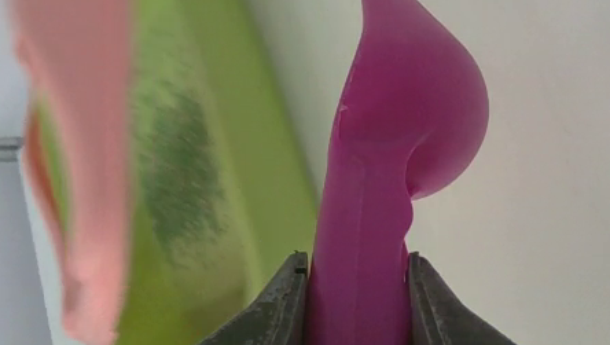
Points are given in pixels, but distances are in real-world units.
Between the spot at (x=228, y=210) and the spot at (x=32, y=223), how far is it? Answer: roughly 53.5 centimeters
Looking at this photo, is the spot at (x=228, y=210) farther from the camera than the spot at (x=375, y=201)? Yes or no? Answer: yes
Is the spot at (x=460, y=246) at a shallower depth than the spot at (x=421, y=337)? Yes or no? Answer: no
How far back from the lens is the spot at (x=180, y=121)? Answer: roughly 55.3 centimeters
